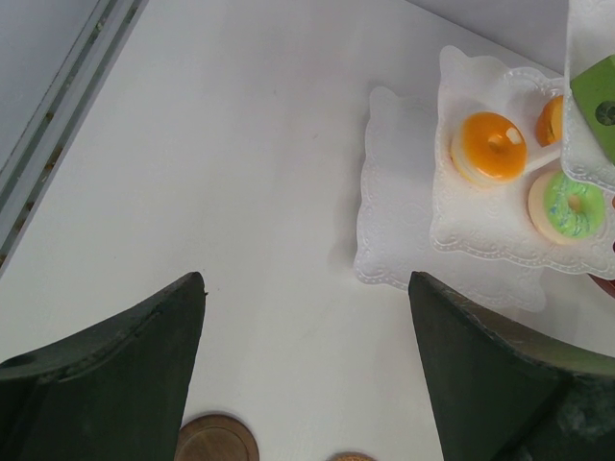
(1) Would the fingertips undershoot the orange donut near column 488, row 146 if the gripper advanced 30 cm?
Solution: No
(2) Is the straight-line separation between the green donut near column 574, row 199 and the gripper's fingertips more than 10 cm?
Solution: Yes
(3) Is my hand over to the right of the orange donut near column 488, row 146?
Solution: No
